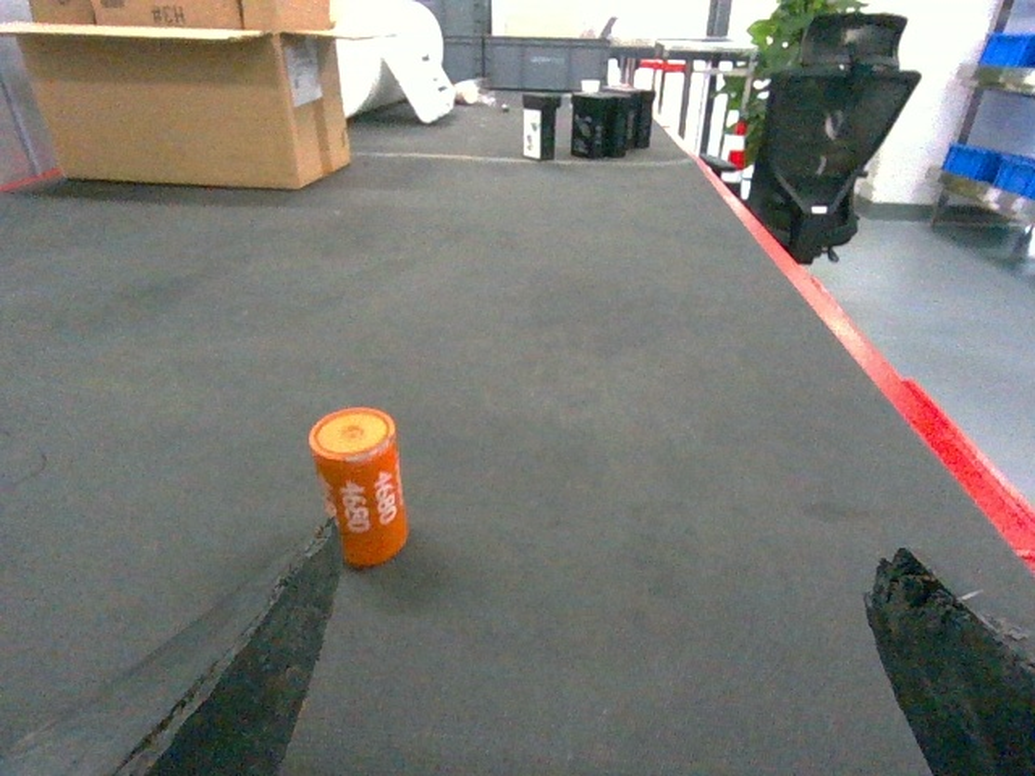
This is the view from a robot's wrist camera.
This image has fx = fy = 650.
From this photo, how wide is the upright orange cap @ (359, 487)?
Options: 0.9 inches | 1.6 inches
1.6 inches
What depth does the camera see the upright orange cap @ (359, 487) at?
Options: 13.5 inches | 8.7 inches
13.5 inches
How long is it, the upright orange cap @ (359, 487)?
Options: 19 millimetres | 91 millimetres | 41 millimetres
91 millimetres
